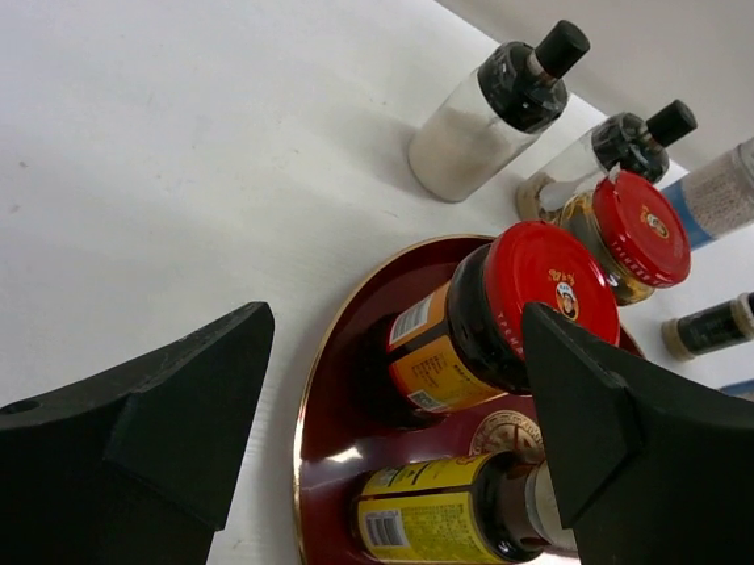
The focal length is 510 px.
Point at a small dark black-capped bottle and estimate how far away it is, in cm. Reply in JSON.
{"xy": [729, 319], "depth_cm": 42.7}
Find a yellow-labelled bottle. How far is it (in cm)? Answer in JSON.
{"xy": [440, 513], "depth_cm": 19.8}
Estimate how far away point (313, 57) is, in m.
0.383
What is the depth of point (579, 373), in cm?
9.7
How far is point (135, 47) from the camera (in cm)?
30.7
